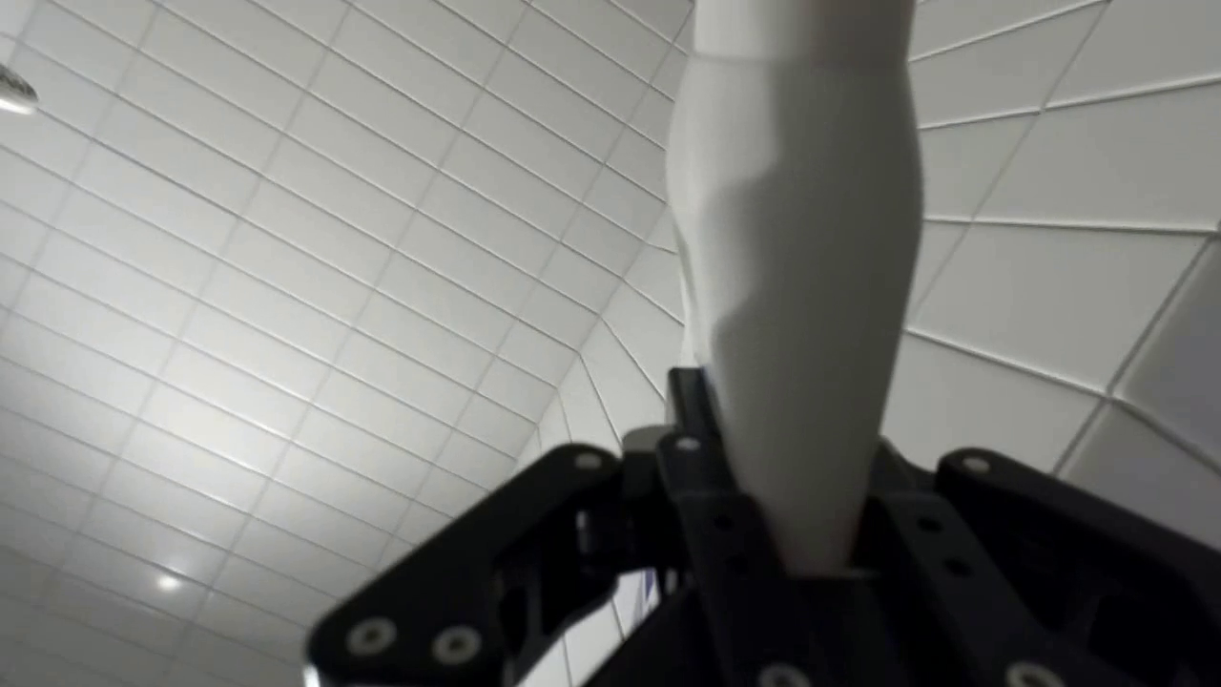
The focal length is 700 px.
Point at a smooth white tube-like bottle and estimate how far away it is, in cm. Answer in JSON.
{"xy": [795, 154], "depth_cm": 11.3}
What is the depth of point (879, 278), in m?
0.117
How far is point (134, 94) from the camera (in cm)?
95.9
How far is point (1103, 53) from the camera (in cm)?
36.7
